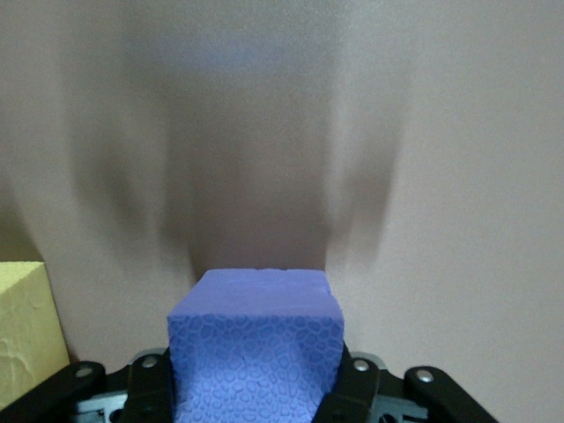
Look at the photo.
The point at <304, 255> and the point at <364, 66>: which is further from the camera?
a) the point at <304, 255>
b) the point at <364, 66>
a) the point at <304, 255>
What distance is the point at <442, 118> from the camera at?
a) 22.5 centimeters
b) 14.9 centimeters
b) 14.9 centimeters
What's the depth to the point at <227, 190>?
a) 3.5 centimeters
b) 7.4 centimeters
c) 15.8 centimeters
c) 15.8 centimeters
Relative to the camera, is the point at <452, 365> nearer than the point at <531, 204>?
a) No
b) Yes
a) No
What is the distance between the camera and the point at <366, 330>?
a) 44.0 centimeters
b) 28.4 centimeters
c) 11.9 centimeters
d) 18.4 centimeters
d) 18.4 centimeters
